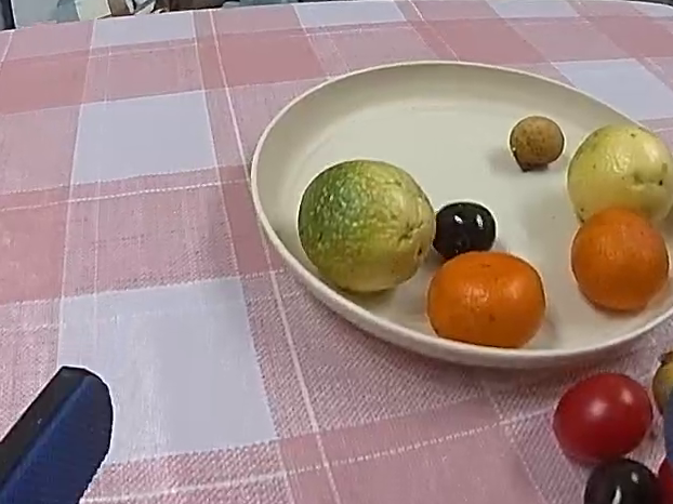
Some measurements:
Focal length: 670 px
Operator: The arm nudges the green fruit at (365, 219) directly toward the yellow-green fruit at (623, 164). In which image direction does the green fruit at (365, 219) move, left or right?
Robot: right
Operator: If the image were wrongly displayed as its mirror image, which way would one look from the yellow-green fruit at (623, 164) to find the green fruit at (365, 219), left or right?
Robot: right
